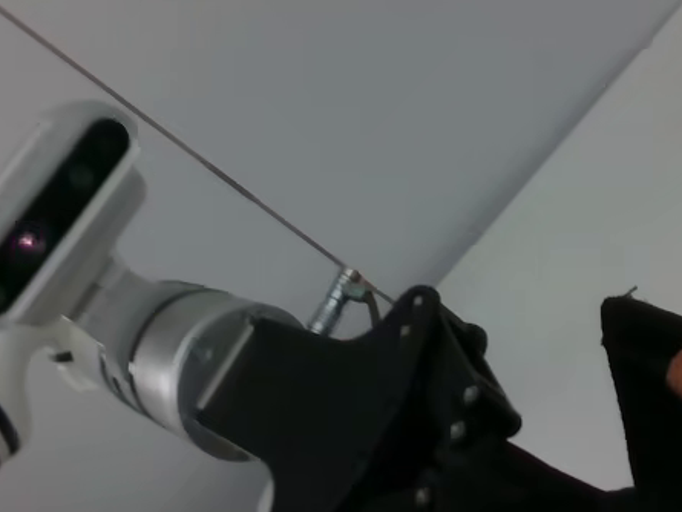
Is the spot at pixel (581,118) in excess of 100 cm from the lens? nope
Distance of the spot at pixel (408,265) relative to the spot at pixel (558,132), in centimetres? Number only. 17
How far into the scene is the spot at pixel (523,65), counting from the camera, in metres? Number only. 0.75
